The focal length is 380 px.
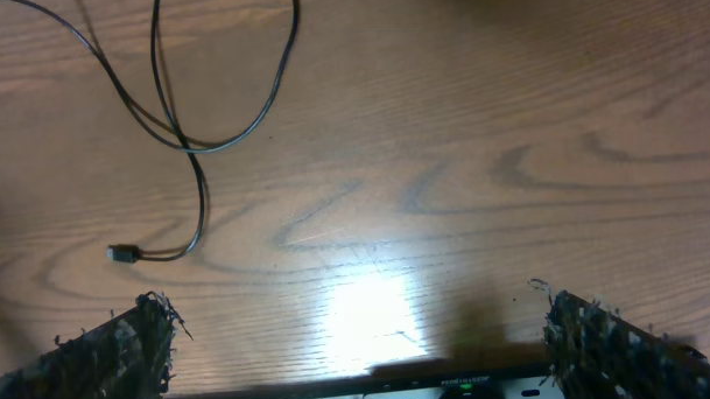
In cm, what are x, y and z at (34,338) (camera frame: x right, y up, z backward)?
(-39.5, -17.2, -45.8)

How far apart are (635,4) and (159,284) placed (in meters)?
0.539

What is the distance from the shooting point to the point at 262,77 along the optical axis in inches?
14.91

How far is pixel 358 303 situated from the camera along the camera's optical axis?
0.387 meters

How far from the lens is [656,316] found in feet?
1.126

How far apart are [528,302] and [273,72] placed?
33.4 centimetres

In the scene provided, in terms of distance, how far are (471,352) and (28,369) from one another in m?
0.376

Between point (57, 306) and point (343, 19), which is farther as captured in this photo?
point (57, 306)

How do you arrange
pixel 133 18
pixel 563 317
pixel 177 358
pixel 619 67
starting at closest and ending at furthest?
pixel 563 317 → pixel 619 67 → pixel 133 18 → pixel 177 358

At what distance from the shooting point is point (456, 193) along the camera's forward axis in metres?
0.361

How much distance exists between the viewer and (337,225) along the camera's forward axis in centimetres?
38.2

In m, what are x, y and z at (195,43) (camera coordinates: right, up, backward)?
(-0.166, 0.162, -0.386)

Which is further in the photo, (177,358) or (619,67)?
(177,358)

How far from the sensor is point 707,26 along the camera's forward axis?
0.314 meters

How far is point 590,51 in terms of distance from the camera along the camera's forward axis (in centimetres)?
33.0

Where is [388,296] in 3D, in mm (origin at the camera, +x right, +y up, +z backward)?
(34, -98, -382)

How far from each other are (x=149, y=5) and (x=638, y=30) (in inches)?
18.42

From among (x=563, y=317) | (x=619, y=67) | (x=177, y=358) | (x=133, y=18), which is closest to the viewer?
(x=563, y=317)

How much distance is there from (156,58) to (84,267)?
0.256 meters

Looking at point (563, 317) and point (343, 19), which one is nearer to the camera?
point (563, 317)

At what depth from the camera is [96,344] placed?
0.069m

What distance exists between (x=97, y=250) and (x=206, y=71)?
244 mm

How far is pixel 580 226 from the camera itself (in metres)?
0.346
